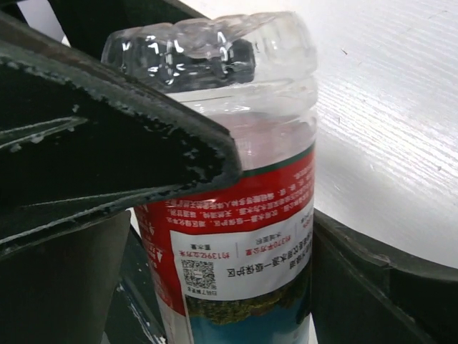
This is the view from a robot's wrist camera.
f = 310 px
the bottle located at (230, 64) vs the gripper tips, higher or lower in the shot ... higher
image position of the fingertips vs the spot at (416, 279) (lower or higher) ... higher
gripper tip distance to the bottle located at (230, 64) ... 0.080 m
